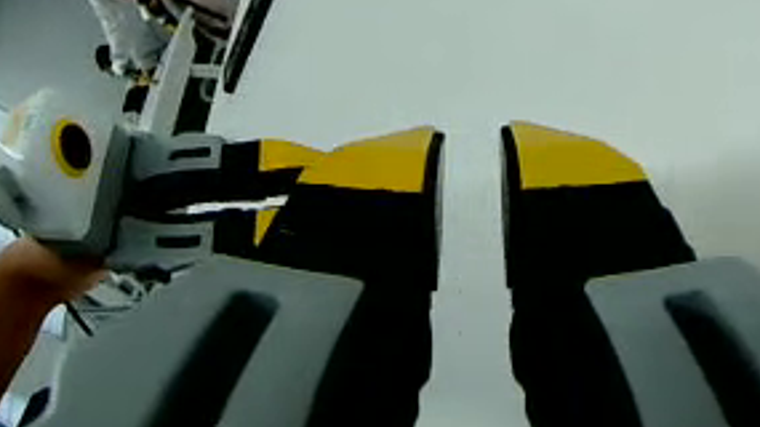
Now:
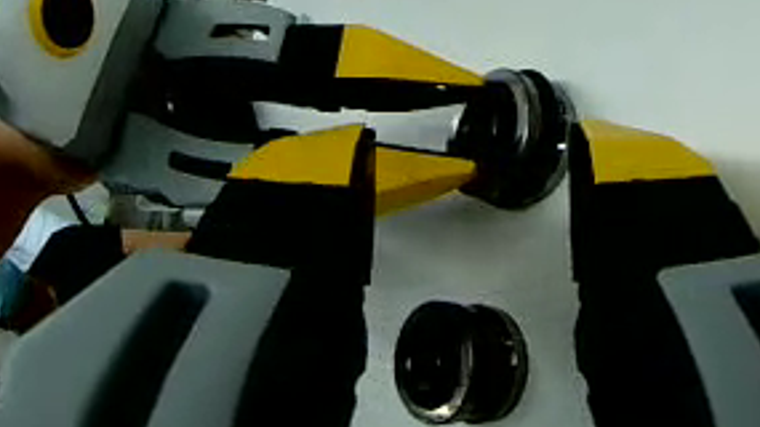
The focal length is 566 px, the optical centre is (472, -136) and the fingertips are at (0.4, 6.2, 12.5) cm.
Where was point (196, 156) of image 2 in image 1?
[176, 235]
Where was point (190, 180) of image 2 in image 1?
[176, 251]
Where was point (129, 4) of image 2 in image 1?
[110, 140]
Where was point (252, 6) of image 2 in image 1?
[194, 137]
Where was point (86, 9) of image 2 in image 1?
[86, 143]
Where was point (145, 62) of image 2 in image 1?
[126, 182]
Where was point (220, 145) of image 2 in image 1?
[193, 226]
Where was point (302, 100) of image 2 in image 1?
[238, 195]
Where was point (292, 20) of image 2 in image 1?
[224, 141]
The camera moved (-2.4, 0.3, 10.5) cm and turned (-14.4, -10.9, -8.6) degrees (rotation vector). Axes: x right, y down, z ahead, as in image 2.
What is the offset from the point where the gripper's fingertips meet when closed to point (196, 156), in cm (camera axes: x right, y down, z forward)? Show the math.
Same point in image 1: (176, 235)
Lens distortion: too large to triangulate
Estimated depth ≈ 15.0 cm
Right of the camera ≈ -9.0 cm
Down from the camera ≈ 9.4 cm
Offset = (right, down, depth) − fingertips = (-9.0, 9.4, 15.0) − (0.4, 6.2, 12.5) = (-9.4, 3.2, 2.5) cm
Would closing now pinch that exact spot? no
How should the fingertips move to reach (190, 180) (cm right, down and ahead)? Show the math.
Same point in image 1: (176, 251)
Lens distortion: too large to triangulate
Estimated depth ≈ 14.4 cm
Right of the camera ≈ -9.0 cm
Down from the camera ≈ 10.1 cm
Offset = (right, down, depth) − fingertips = (-9.0, 10.1, 14.4) − (0.4, 6.2, 12.5) = (-9.4, 3.9, 1.9) cm
Would closing now pinch that exact spot? no
